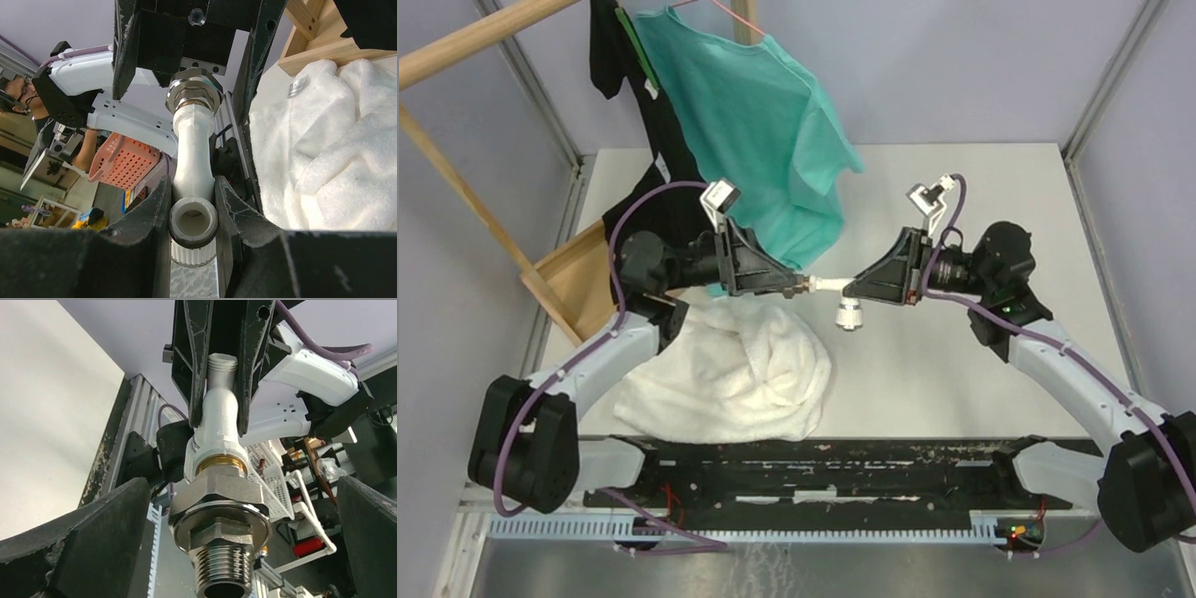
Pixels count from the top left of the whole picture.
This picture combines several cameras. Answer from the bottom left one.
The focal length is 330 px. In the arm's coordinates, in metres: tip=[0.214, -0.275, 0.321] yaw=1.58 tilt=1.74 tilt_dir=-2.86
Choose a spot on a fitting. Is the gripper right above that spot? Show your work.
Fitting: pixel (223, 537)
Where the gripper would land: (242, 480)
Offset right in the picture ≈ -0.009 m
Offset up in the picture ≈ -0.039 m
Picture right, in the arm's axes = (cos(yaw), sin(yaw)) = (cos(1.58), sin(1.58)) = (-0.009, 1.000)
Picture up, in the arm's axes = (-sin(yaw), cos(yaw)) = (-1.000, -0.009)
Move = offset right × picture right + offset up × picture up = -0.009 × (-0.009, 1.000) + (-0.039) × (-1.000, -0.009) = (0.039, -0.009) m
Goal = tip + move = (0.214, -0.275) + (0.039, -0.009) = (0.253, -0.284) m
Length of the move = √(0.039² + (-0.009)²) = 0.040 m
Lined up (within 0.02 m)? 0.040 ≥ 0.02, so no
